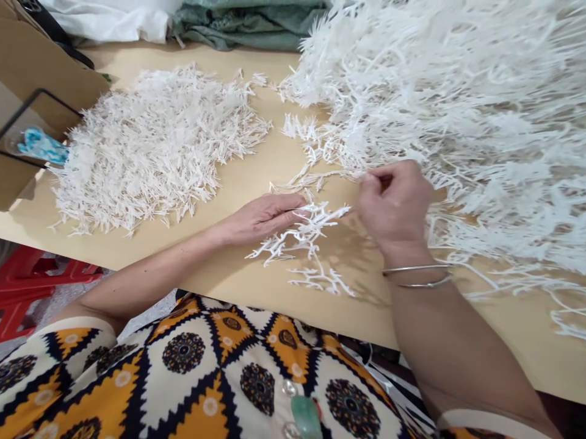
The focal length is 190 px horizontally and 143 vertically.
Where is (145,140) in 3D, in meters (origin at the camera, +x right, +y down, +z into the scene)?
(-0.234, -0.173, 0.252)

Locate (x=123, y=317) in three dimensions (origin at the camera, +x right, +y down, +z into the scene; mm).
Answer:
(-215, 173, 192)

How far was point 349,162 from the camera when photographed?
1.133 feet

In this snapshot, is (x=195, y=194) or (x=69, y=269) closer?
(x=195, y=194)

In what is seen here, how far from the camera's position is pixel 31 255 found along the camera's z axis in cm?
44.9

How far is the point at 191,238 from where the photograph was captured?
236 millimetres

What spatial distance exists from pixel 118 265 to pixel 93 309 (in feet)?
0.299

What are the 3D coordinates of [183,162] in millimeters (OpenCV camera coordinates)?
(-171, -123, 270)

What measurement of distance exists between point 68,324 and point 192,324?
0.135 m

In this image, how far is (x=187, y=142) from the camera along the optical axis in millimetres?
270

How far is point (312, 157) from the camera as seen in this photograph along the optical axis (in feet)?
1.107

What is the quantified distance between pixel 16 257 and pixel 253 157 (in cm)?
96.7

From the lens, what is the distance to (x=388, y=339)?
31.8 centimetres

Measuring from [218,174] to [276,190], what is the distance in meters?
0.103

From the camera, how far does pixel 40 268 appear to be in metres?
0.689

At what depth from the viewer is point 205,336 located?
171mm

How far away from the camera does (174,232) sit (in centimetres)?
26.9

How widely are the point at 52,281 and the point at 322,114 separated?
1.205 m

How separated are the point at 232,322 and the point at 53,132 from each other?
1.669ft
